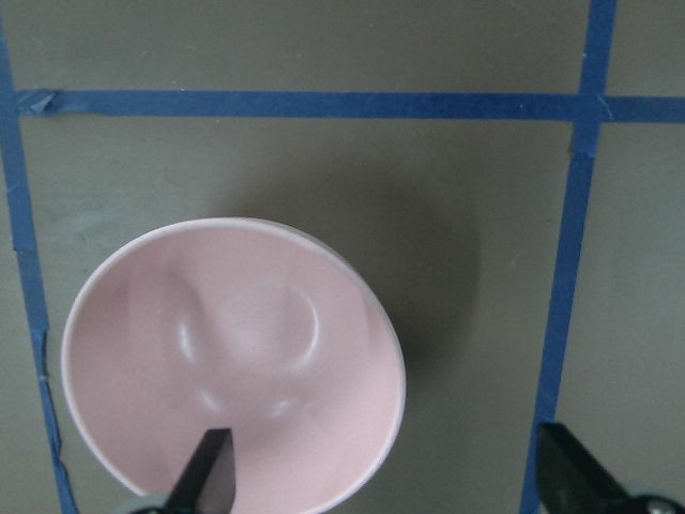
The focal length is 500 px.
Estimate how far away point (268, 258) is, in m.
0.20
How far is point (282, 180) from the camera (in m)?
0.20
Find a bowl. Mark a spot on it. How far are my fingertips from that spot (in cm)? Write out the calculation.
Where the fingertips would meet: pixel (381, 437), depth: about 16.0 cm
Bowl: pixel (236, 353), depth: about 22.5 cm
Forward = object depth - fingertip depth = 22.5 - 16.0 = 6.5 cm
Right of the fingertips: about -6.1 cm
Down from the fingertips: about -1.5 cm
Distance = sqrt(forward^2 + right^2 + down^2) = sqrt(6.5^2 + (-6.1)^2 + (-1.5)^2) = 9.0 cm
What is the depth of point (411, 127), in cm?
19.7
